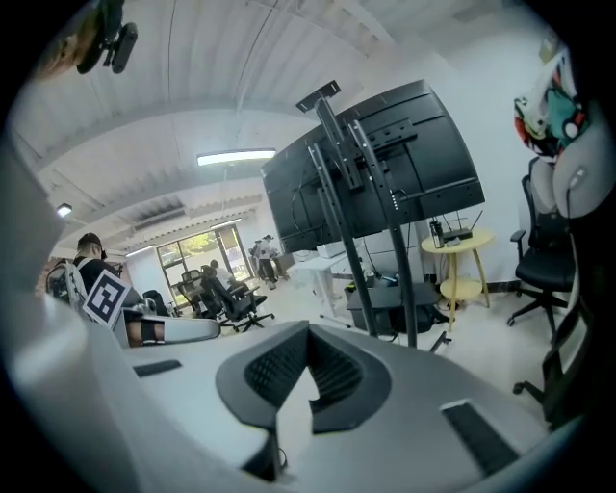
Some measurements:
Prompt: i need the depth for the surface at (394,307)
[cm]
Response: Roughly 66.4 centimetres.

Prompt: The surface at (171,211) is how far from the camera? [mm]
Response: 2971 millimetres or so.

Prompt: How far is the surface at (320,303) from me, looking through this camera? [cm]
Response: 230.5 centimetres, roughly.

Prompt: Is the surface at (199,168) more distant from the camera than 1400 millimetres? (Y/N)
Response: Y

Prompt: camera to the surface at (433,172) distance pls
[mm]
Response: About 505 millimetres from the camera.

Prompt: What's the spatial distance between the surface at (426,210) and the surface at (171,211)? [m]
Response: About 4.785 metres.

